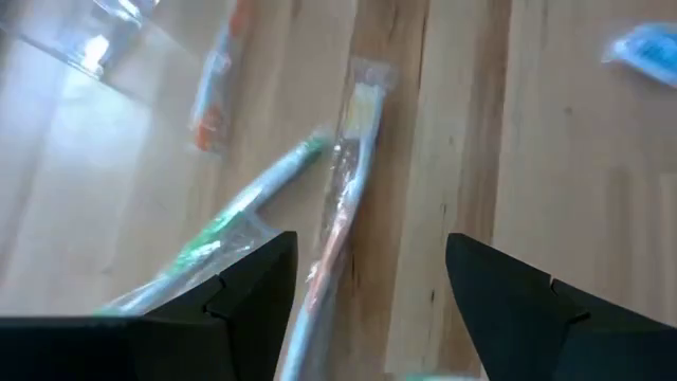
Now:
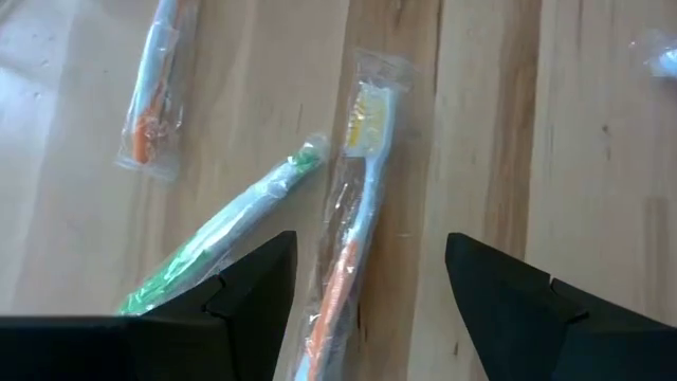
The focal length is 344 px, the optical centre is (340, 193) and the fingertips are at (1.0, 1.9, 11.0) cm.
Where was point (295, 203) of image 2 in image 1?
[306, 177]
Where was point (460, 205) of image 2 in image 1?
[438, 180]
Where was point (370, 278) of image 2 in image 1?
[363, 232]
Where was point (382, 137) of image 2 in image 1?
[371, 123]
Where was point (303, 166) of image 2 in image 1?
[311, 148]
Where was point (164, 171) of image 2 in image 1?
[217, 156]
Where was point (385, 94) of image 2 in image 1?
[373, 91]
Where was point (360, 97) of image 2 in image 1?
[355, 94]
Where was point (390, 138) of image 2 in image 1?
[378, 125]
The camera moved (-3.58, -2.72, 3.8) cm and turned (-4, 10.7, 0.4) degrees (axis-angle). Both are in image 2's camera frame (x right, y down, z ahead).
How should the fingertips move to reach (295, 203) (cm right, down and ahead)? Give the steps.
Same point in image 1: (306, 177)
Lens distortion: small
With the camera's turn undone = (306, 177) rotated by (4, -10.7, -0.4) degrees = (238, 152)
Disparity in x = 238 - 295 = -57 px
Pixels from centre = 238 - 340 = -102 px
Depth = (focal length × move right - pixels from centre × move ahead) / disparity = (344 × (-3.58) - (-102) × 3.8) / (-57) = (-1231.52 - (-387.6)) / (-57) = -843.92 / (-57) = 14.8 cm
Right of the camera = (x - centre x) × depth / focal length = (295 - 340) × 14.8 / 344 = -1.9 cm
Down from the camera = (y - centre y) × depth / focal length = (203 - 193) × 14.8 / 344 = 0.4 cm
Offset = (right, down, depth) - fingertips = (-1.9, 0.4, 14.8) - (1.0, 1.9, 11.0) = (-2.9, -1.5, 3.8) cm
Is that point where the fingertips would close? no
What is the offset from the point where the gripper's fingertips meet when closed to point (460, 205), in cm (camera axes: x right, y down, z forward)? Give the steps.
Same point in image 1: (438, 180)
Lens distortion: small
With the camera's turn undone = (438, 180) rotated by (4, -10.7, -0.4) degrees = (371, 156)
Disparity in x = 371 - 460 = -89 px
Pixels from centre = 371 - 340 = 31 px
Depth = (focal length × move right - pixels from centre × move ahead) / disparity = (344 × (-3.58) - 31 × 3.8) / (-89) = (-1231.52 - 117.8) / (-89) = -1349.32 / (-89) = 15.2 cm
Right of the camera = (x - centre x) × depth / focal length = (460 - 340) × 15.2 / 344 = 5.3 cm
Down from the camera = (y - centre y) × depth / focal length = (205 - 193) × 15.2 / 344 = 0.5 cm
Offset = (right, down, depth) - fingertips = (5.3, 0.5, 15.2) - (1.0, 1.9, 11.0) = (4.3, -1.4, 4.2) cm
Is that point where the fingertips would close? no
